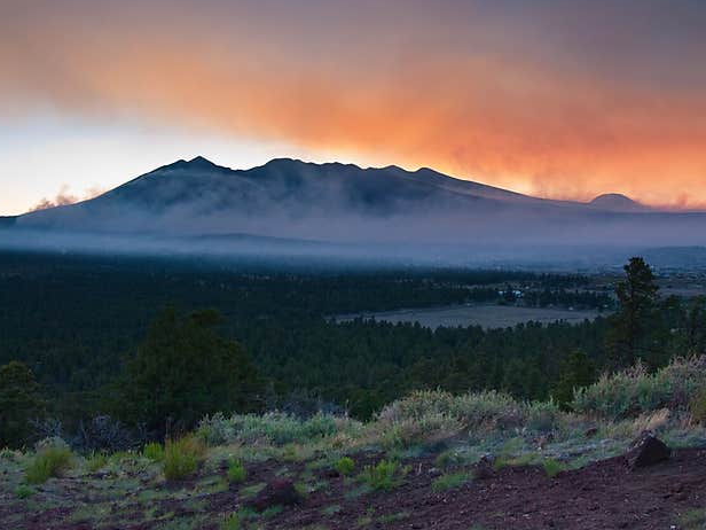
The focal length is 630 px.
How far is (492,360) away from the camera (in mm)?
51562

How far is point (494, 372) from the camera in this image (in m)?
43.6

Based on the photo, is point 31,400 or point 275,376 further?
point 275,376

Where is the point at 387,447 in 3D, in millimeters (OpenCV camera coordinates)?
(447, 2296, 7962)

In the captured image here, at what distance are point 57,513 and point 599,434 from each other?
610 cm

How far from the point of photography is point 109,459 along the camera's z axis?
29.3ft

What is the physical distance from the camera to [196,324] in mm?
24391

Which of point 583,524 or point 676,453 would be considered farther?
point 676,453

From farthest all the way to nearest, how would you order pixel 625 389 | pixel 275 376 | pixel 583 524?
pixel 275 376, pixel 625 389, pixel 583 524

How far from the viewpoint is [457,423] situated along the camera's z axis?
8213 mm

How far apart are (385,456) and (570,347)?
51665 mm

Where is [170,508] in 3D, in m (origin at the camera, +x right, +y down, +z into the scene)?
(-1.86, 2.49, 6.62)

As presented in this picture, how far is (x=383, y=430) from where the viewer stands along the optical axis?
8667mm

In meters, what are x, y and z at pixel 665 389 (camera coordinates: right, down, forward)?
(4.30, 1.71, 8.50)

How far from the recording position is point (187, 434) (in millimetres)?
10487

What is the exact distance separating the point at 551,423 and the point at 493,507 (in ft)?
10.8

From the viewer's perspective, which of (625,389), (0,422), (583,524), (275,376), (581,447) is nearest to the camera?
(583,524)

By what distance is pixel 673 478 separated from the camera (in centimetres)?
542

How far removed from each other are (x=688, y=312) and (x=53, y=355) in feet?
215

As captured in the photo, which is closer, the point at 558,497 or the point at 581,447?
the point at 558,497

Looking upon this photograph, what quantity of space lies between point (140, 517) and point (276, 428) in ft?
11.2

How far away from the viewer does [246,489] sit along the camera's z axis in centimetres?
706

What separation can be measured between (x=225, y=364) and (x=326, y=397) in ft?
60.0
